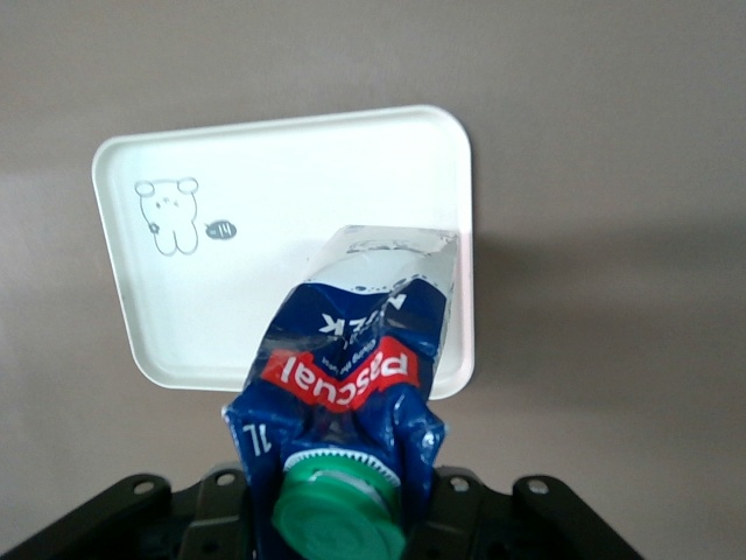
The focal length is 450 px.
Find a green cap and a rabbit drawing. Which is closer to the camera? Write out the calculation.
Green cap: pixel (338, 519), depth ~ 10.4 cm
Rabbit drawing: pixel (169, 214), depth ~ 38.1 cm
Depths: 10.4 < 38.1
Closer: green cap
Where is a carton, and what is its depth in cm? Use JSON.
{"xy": [350, 363], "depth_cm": 13.7}
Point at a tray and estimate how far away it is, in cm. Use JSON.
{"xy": [255, 198], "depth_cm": 36.1}
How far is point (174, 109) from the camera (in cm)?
35.6
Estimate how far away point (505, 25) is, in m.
0.29
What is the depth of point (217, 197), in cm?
36.8
